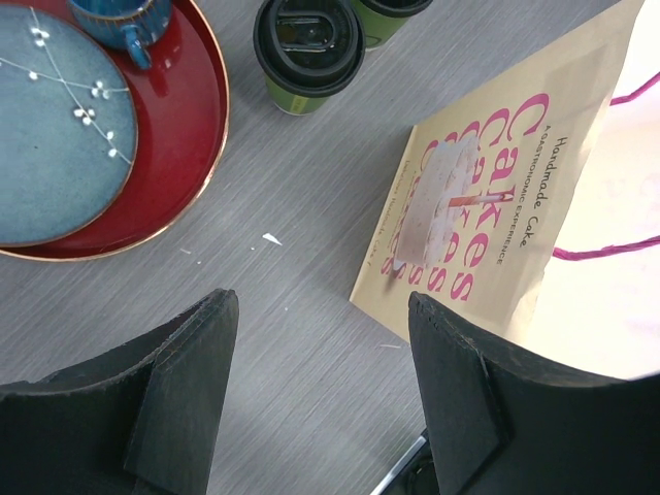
(1) How far should the hand move laterally to line up with the cup at (307, 40) in mm? Just the number. Count right as positive.
Solution: -12
(2) The cup at (307, 40): still ahead of the fingertips after they advance 110 millimeters in the direction they face? Yes or no?
Solution: Yes.
